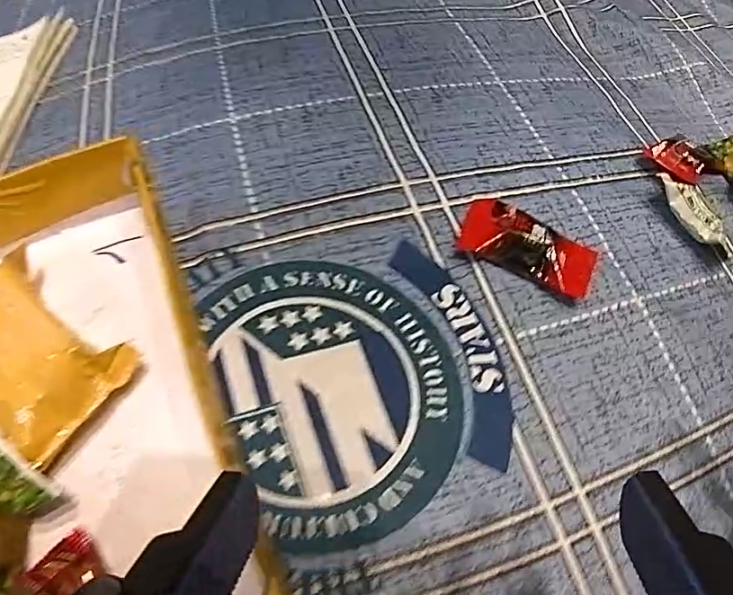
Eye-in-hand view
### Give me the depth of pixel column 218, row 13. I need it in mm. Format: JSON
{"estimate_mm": 332}

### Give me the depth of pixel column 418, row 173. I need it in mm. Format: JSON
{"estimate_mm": 265}

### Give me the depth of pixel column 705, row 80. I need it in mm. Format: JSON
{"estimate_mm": 323}

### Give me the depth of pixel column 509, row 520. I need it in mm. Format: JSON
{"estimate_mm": 187}

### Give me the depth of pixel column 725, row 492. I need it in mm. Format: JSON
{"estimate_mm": 192}

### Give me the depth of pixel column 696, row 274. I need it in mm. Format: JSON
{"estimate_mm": 248}

